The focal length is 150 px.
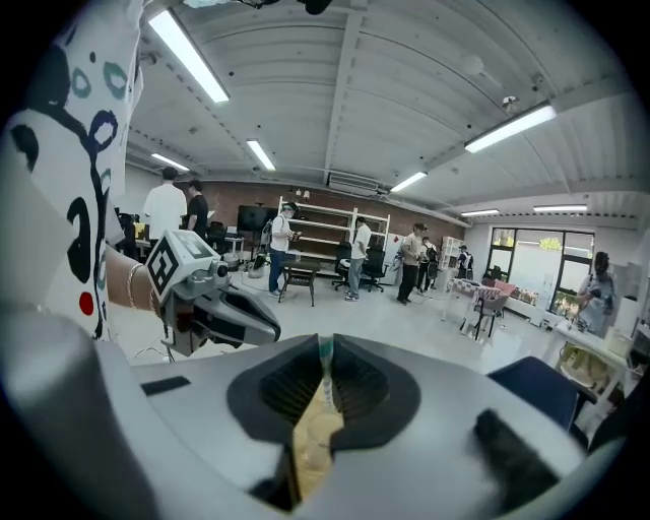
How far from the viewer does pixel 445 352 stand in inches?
59.53

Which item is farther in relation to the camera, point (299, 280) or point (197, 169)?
point (197, 169)

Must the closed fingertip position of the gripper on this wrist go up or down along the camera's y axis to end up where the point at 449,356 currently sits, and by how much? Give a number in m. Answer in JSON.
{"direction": "down", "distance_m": 1.169}

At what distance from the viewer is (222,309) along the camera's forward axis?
0.484ft

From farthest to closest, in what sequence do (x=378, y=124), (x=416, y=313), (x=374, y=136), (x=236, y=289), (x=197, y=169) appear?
(x=197, y=169) > (x=416, y=313) > (x=374, y=136) > (x=378, y=124) > (x=236, y=289)

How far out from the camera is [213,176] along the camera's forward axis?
411.7 centimetres

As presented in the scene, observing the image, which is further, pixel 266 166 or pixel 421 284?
pixel 421 284

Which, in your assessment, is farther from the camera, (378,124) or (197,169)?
(197,169)

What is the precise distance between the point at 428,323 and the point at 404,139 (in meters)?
3.156

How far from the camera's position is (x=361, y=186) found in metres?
3.808

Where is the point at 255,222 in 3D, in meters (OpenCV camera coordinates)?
(-2.091, -1.053, 4.113)

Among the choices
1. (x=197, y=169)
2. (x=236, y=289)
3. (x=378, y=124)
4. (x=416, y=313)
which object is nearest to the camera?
(x=236, y=289)

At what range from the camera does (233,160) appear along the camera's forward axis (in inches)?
136.23

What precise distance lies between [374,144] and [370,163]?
0.710m

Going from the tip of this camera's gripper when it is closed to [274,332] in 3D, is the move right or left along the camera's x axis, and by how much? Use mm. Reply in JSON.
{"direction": "left", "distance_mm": 55}

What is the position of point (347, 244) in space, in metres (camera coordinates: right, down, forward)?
(0.534, -0.416, 4.139)

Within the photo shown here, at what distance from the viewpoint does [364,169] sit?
3409 millimetres

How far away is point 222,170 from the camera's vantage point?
160.22 inches

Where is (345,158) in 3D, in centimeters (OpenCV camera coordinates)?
(39.4, -225.5, 307.4)

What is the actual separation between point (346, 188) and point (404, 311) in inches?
135.13

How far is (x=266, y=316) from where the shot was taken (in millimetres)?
183

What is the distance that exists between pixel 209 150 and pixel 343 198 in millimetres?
3935

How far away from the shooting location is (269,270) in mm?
3938

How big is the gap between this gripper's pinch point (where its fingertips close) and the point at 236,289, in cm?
16.2

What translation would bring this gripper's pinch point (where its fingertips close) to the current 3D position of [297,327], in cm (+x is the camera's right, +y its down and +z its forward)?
(-39.0, 81.5, 173.8)

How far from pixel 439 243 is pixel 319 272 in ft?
14.164

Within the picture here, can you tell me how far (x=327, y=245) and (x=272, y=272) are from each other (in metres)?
2.383
